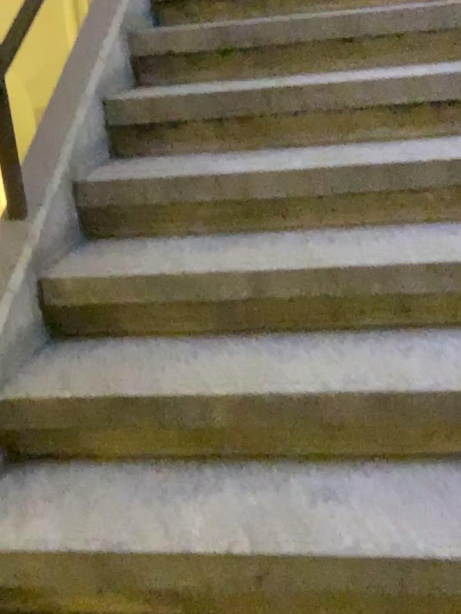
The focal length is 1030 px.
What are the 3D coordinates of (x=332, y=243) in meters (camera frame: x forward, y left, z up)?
(2.19, -0.22, 0.13)

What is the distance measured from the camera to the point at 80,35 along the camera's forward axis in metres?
2.89

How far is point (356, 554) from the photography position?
1.64 metres

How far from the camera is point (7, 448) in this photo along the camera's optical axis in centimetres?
204

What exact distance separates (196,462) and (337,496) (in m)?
0.31

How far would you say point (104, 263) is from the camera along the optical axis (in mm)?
2257

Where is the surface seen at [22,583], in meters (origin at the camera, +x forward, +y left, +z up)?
(1.76, 0.36, -0.48)

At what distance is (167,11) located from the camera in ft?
10.7

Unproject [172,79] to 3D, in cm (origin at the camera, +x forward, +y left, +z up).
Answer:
(290, 16, 64)

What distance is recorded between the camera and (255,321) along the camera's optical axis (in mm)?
2200

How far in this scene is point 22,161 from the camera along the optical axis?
248 cm

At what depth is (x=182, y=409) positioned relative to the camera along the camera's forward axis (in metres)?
1.94

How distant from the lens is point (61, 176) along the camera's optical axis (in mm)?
2510
